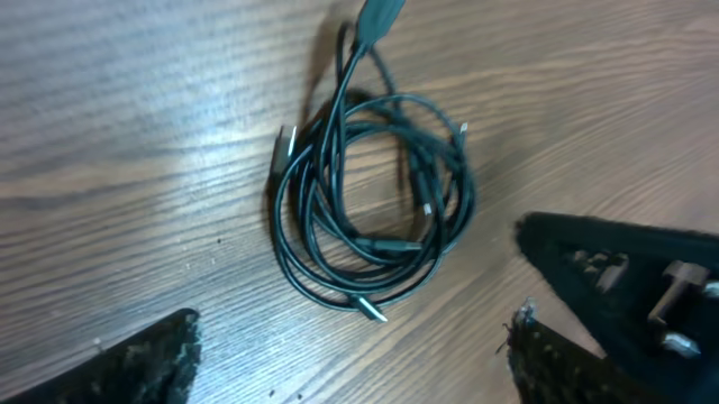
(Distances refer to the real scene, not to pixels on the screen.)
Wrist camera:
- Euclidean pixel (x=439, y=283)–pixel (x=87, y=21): 27 centimetres
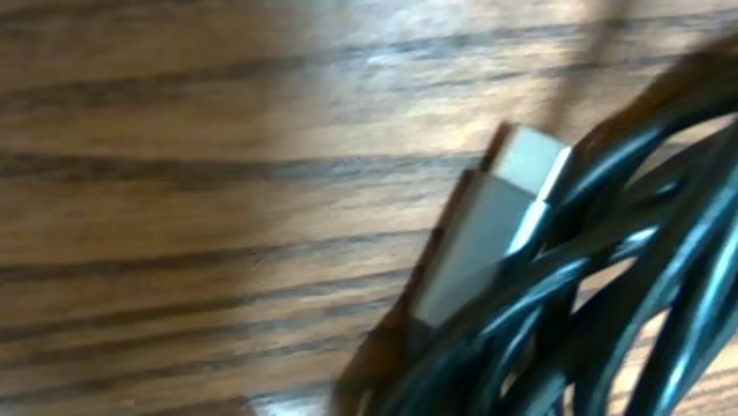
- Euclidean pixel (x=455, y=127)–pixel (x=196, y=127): 3 centimetres
